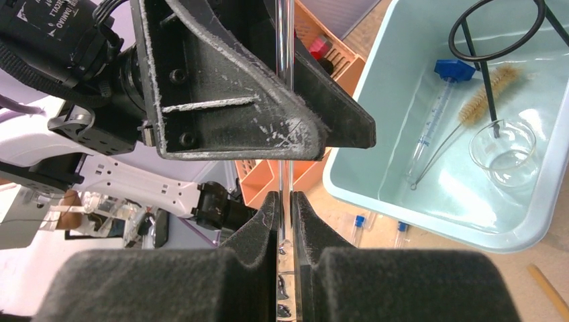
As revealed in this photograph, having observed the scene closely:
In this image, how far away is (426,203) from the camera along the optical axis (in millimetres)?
402

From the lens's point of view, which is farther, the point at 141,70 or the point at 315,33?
the point at 315,33

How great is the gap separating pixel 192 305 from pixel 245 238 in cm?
5.5

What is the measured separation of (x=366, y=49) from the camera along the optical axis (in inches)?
23.73

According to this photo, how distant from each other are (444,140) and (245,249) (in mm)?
413

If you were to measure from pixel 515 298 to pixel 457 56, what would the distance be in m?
0.262

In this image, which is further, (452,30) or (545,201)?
(452,30)

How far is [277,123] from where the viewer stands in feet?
0.359

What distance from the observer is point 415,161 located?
43.2 centimetres

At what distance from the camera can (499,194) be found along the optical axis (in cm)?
34.3

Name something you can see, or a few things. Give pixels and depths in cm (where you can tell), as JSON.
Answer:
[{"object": "black wire ring stand", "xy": [500, 34]}, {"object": "blue-capped tube", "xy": [439, 100], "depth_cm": 43.0}, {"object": "teal bin", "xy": [429, 225], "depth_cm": 24.9}]

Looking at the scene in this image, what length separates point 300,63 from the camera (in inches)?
5.59

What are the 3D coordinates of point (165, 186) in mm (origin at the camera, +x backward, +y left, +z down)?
(-535, 229, 37)

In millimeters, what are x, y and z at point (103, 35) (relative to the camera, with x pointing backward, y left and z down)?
(-182, 118, -82)

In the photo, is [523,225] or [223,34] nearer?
[223,34]

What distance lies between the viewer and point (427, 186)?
40.8 cm

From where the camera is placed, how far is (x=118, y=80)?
0.208 metres

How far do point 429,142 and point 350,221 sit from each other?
171mm
